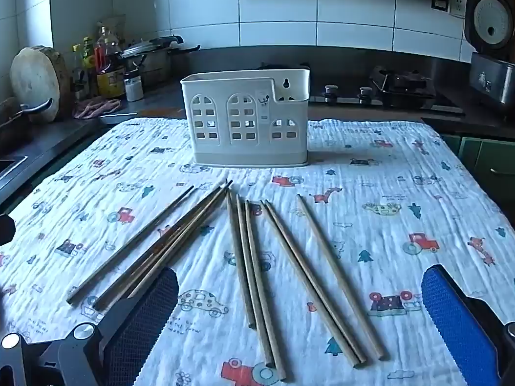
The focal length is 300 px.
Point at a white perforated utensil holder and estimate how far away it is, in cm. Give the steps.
Pixel: (247, 117)
Endpoints: (187, 119), (307, 117)
Apparent size = sqrt((307 - 187)^2 + (119 - 117)^2) = 120 px
True size: about 18.8 cm
Distance = focal length * true size / apparent size = 300 * 18.8 / 120 = 47.0 cm
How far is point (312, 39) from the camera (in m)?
1.18
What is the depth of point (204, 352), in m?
0.21
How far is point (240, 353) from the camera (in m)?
0.21
